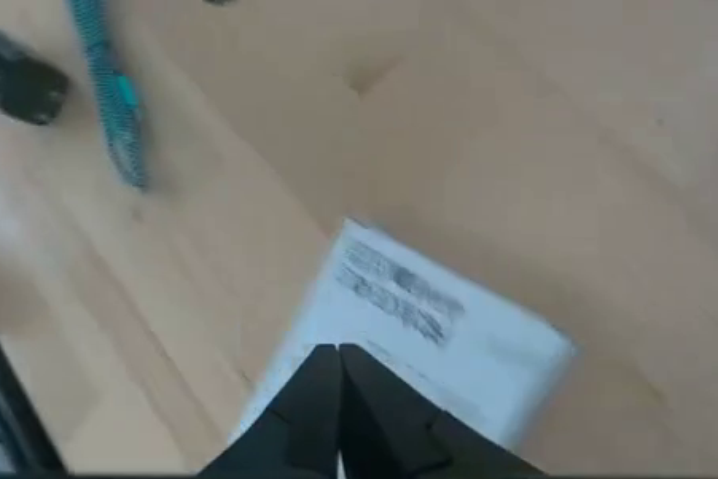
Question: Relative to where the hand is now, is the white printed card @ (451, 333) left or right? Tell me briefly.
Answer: Looks like right.

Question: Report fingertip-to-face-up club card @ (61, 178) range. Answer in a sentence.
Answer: I'd need a view that shows the face-up club card, and this one doesn't.

